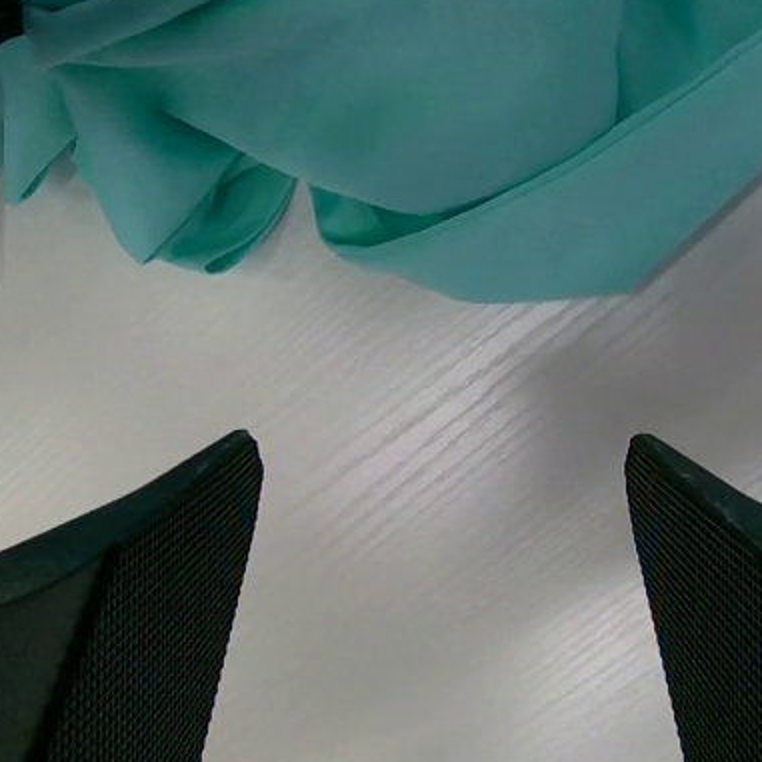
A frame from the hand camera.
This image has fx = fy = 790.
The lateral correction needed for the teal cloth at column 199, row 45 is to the left.
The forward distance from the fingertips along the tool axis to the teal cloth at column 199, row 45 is 5in.
